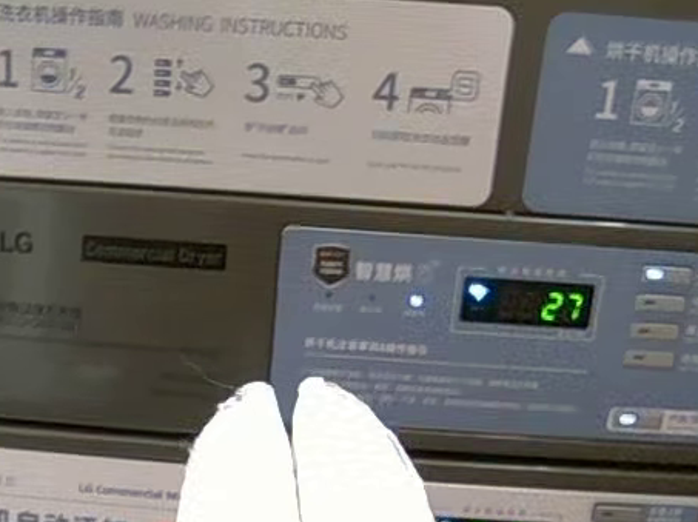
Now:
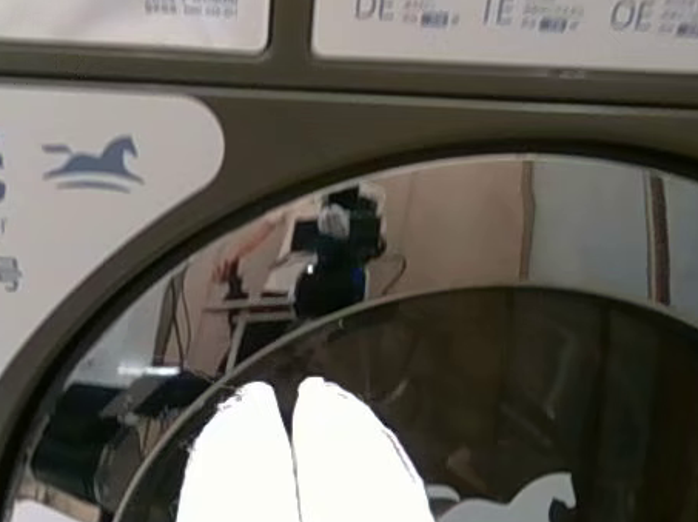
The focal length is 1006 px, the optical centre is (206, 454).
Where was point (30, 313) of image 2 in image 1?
out of view
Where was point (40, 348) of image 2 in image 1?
out of view
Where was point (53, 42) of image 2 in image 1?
out of view
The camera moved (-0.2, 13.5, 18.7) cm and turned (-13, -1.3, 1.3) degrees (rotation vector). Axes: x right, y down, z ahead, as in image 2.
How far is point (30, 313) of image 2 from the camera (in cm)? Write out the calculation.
Match in image 1: out of view, so can't triangulate
Depth by eye ≈ 48.0 cm
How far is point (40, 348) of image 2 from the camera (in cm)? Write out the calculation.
Match in image 1: out of view, so can't triangulate
Depth by eye ≈ 49.0 cm
